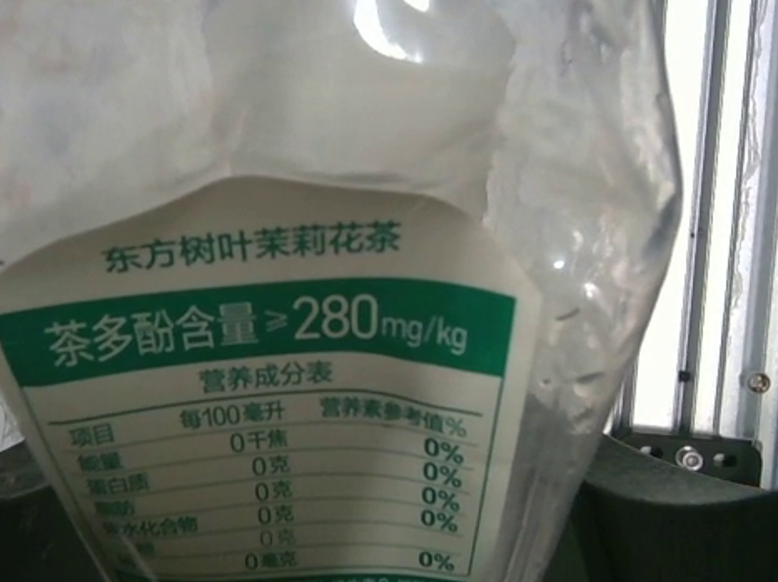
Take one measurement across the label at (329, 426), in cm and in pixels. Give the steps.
True size ≈ 5.2 cm
Edge pixels: (22, 426), (518, 426)
Size in pixels = 518 − 22 = 496 px
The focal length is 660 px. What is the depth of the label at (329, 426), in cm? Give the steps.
Depth = focal length × true size / size in pixels = 660 × 5.2 / 496 = 6.9 cm
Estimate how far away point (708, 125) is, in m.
0.329
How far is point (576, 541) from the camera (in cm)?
7.0
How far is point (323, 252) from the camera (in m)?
0.059
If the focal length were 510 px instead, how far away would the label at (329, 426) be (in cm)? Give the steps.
Depth = focal length × true size / size in pixels = 510 × 5.2 / 496 = 5.3 cm
